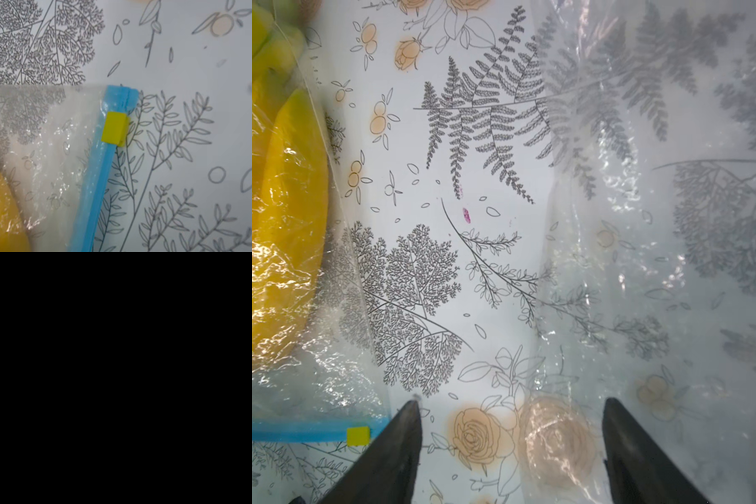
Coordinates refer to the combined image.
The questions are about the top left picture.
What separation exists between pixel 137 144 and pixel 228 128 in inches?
1.44

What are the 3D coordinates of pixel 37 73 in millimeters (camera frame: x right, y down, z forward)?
(-53, -29, 133)

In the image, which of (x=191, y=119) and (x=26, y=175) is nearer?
(x=191, y=119)

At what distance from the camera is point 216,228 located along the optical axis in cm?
10.0

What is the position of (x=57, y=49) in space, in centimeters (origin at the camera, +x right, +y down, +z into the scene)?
(-3.9, -4.0, 12.9)

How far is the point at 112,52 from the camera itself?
11.9 cm

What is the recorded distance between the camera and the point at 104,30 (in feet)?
0.398

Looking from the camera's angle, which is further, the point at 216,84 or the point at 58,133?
the point at 58,133

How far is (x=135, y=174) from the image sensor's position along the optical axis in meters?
0.111

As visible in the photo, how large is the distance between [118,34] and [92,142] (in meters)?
0.051

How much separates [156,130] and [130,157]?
0.017 m

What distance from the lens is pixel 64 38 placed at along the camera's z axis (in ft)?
0.420

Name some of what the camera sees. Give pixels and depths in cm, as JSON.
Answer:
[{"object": "yellow slider", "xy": [115, 129], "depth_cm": 10.6}]

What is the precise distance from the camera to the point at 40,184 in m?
0.125

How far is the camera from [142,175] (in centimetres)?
11.0

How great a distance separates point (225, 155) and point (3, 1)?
6.01 inches

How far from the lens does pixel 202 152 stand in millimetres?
104
